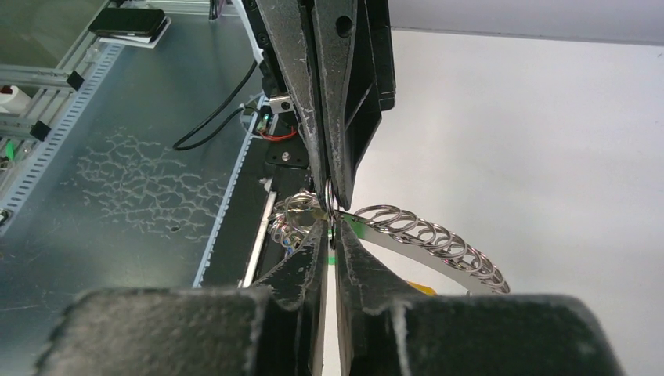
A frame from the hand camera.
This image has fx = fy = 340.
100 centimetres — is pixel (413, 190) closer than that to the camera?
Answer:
Yes
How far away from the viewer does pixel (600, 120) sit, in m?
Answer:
Close to 0.54 metres.
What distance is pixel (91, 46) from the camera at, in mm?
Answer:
Somewhere near 715 millimetres.
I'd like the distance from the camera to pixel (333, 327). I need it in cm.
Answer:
9 centimetres or so.
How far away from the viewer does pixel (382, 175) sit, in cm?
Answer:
Estimated at 52 centimetres.
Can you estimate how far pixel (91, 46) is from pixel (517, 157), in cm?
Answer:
Roughly 87 centimetres.
